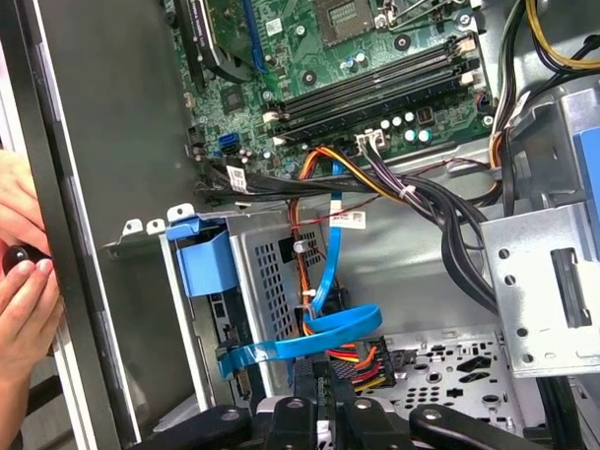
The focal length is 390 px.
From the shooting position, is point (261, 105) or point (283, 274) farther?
point (261, 105)

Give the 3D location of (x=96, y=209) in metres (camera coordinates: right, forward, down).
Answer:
(-0.118, 0.223, -0.009)

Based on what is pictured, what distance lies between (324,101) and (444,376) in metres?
0.215

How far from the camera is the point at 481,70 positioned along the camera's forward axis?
0.271 metres

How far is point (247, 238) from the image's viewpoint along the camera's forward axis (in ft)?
0.712

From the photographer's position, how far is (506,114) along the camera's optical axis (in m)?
0.262

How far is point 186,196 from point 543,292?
10.52 inches

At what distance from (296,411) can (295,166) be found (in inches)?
9.26

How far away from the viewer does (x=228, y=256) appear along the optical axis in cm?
20.6

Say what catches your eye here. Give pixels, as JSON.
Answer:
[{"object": "blue cable", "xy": [330, 252]}]

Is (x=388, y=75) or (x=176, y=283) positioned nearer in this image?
(x=176, y=283)

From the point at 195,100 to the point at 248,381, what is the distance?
25.8 centimetres

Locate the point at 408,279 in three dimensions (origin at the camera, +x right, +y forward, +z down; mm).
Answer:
(88, 318, 44)

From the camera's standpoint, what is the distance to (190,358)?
8.32 inches

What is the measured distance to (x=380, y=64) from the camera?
29.6 centimetres

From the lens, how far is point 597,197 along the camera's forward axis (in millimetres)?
127

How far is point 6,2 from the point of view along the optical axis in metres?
0.213

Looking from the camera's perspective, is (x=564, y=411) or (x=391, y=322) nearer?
(x=564, y=411)
